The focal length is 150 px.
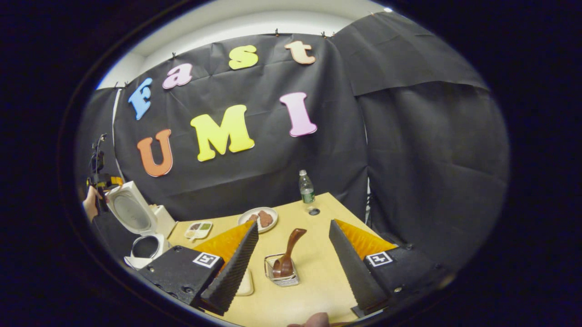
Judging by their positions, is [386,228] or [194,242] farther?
[386,228]

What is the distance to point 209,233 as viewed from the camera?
1.899ft

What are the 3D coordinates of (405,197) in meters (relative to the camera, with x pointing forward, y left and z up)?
(0.683, -0.699, -0.213)

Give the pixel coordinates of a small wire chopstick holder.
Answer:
(283, 280)

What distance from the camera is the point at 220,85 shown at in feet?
2.343

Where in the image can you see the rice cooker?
[136,227]

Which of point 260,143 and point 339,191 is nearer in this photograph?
point 260,143

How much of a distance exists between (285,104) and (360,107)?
1.743 ft

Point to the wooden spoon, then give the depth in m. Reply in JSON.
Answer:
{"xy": [289, 250], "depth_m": 0.295}

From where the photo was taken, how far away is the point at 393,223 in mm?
784

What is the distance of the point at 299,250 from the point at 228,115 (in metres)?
0.855

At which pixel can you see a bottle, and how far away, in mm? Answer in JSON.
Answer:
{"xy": [307, 189], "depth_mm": 629}

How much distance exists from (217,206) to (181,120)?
0.657 m

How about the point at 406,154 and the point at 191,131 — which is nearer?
the point at 406,154

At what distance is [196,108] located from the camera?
69.7 cm

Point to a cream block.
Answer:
(246, 285)

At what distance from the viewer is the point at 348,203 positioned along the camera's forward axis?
3.378ft

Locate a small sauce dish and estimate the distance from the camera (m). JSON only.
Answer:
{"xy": [198, 229], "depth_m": 0.596}

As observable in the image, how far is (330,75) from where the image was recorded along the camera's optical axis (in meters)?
0.831

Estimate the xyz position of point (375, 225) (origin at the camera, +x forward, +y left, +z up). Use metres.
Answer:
(0.986, -0.691, -0.554)

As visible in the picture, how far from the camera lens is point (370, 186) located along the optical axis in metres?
0.995

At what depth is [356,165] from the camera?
37.97 inches

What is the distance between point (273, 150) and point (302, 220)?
1.531ft
